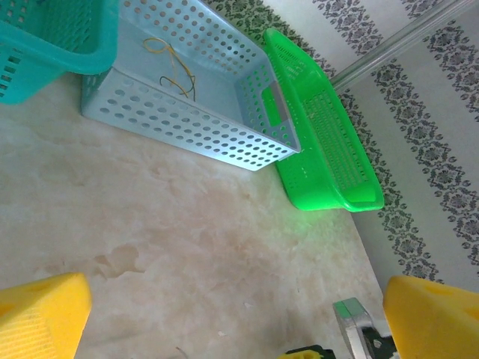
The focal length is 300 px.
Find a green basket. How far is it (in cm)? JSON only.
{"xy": [325, 129], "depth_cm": 69.3}
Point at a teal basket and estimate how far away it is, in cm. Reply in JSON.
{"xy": [75, 45], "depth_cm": 22.5}
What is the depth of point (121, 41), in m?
0.375
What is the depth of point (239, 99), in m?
0.530
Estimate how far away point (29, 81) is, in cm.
21.0
